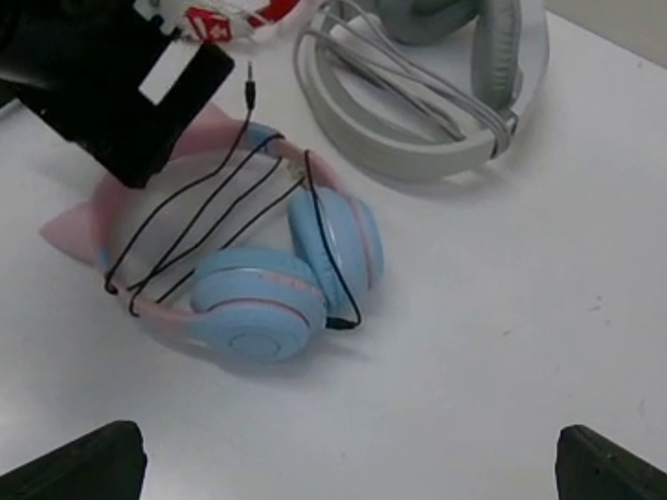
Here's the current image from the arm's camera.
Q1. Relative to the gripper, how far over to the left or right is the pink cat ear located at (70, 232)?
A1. 21.6 centimeters left

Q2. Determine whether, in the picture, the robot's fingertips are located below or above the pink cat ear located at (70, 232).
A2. below

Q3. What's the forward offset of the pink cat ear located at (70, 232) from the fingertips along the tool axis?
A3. 31.6 centimeters

